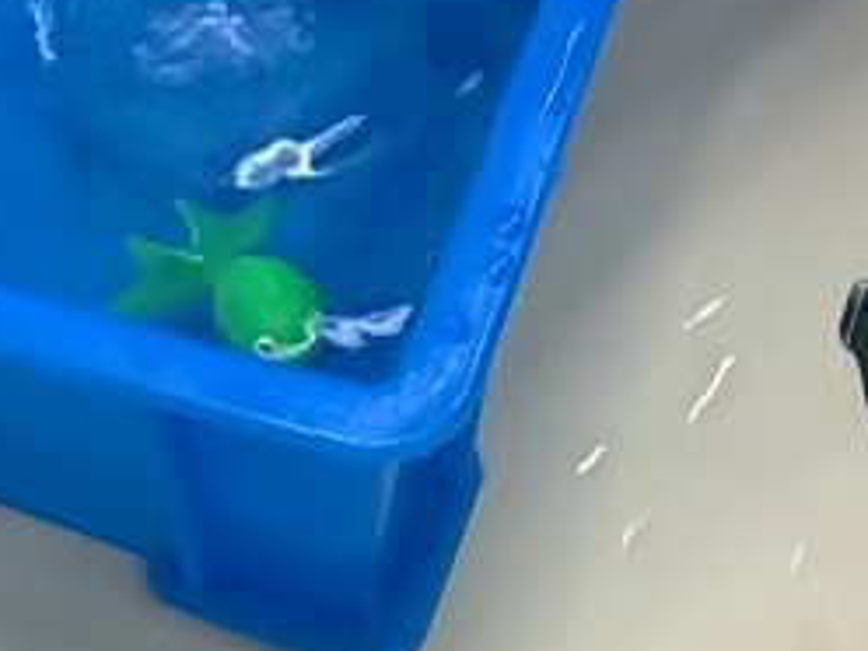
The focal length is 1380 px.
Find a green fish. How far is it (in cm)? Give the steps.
Location: (264, 299)
Edges: (140, 238), (320, 296)
Size in the image = √((320 - 140)² + (296 - 238)²) = 189 px
True size ≈ 3.5 cm
Depth = focal length × true size / size in the image = 1380 × 3.5 / 189 = 25.6 cm
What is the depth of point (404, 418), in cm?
16.7
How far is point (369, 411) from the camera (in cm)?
16.8
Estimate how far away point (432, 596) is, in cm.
22.1
